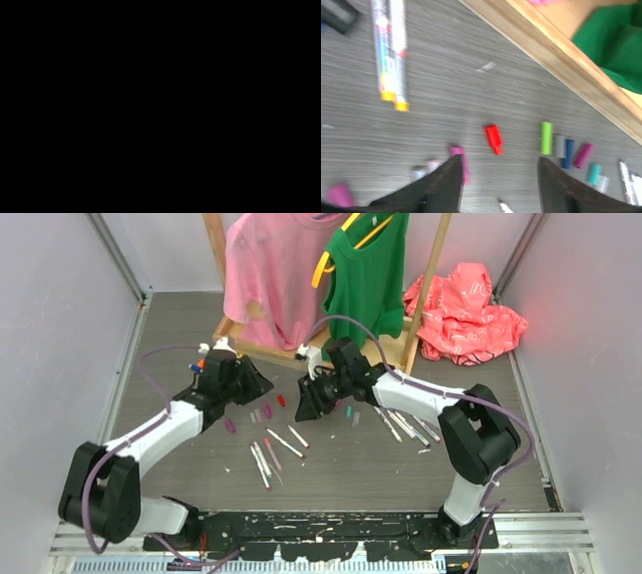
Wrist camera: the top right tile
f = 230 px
Counting only the direction the gripper points, the rack at (562,57) is ahead of the jaw tips by 15 cm.
Measured left/right from the fingertips, the rack at (562,57) sits 7 cm to the right.
